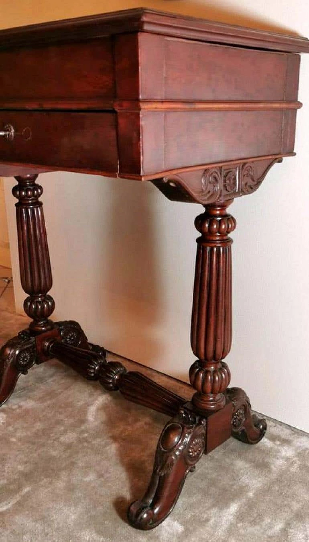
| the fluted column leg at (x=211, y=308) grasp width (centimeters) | 6.4 |
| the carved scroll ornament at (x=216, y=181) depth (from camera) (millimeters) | 1308 |
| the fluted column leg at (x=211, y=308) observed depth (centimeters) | 142.5 |
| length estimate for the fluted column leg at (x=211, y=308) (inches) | 14.0 |
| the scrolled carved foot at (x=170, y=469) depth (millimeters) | 1386 |
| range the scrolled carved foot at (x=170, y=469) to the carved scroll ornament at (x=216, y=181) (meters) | 0.482 |
